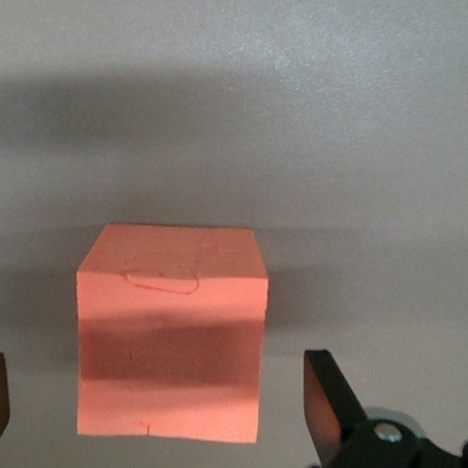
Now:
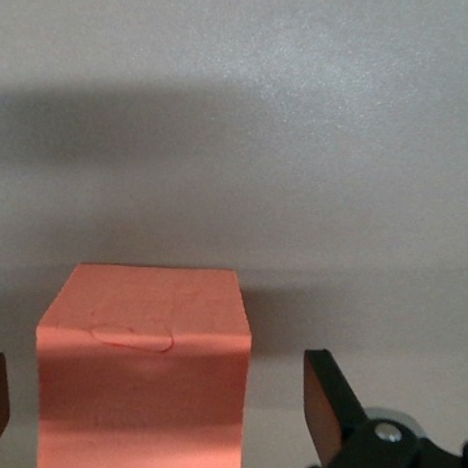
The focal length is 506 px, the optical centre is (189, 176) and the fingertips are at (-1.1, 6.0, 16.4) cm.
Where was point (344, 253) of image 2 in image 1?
[353, 212]
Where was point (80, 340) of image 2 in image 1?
[115, 284]
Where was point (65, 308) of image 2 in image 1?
[101, 257]
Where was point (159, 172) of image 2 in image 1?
[180, 140]
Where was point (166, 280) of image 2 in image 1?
[189, 237]
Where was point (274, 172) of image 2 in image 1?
[287, 137]
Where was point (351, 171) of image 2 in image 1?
[359, 135]
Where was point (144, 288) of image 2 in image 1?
[169, 243]
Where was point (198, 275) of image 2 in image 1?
[218, 233]
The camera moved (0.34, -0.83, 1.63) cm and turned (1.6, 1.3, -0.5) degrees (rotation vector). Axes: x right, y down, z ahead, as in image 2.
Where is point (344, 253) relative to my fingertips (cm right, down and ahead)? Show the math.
In image 1: (353, 212)
Lens distortion: small
Without the rotation = (353, 212) rotated by (-1.6, -1.3, 0.5) degrees = (340, 227)
Disparity in y = 227 − 253 = -26 px
Pixels from centre = 227 − 176 = 51 px
Depth = (focal length × move down − pixels from centre × move ahead) / disparity = (506 × (-0.83) − 51 × 1.63) / (-26) = (-419.98 − 83.13) / (-26) = -503.11 / (-26) = 19.4 cm
Right of the camera = (x − centre x) × depth / focal length = (344 − 189) × 19.4 / 506 = 5.9 cm
Down from the camera = (y − centre y) × depth / focal length = (253 − 176) × 19.4 / 506 = 3.0 cm
From the fingertips = (right, down, depth) − fingertips = (5.9, 3.0, 19.4) − (-1.1, 6.0, 16.4) = (7.0, -3.0, 3.0) cm
Between the fingers? no
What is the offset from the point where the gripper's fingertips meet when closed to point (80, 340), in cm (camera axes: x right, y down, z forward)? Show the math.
In image 1: (115, 284)
Lens distortion: small
Without the rotation = (115, 284) rotated by (-1.6, -1.3, 0.5) degrees = (102, 299)
Disparity in y = 299 − 340 = -41 px
Pixels from centre = 299 − 176 = 123 px
Depth = (focal length × move down − pixels from centre × move ahead) / disparity = (506 × (-0.83) − 123 × 1.63) / (-41) = (-419.98 − 200.49) / (-41) = -620.47 / (-41) = 15.1 cm
Right of the camera = (x − centre x) × depth / focal length = (80 − 189) × 15.1 / 506 = -3.3 cm
Down from the camera = (y − centre y) × depth / focal length = (340 − 176) × 15.1 / 506 = 4.9 cm
From the fingertips = (right, down, depth) − fingertips = (-3.3, 4.9, 15.1) − (-1.1, 6.0, 16.4) = (-2.2, -1.1, -1.3) cm
Between the fingers? maybe
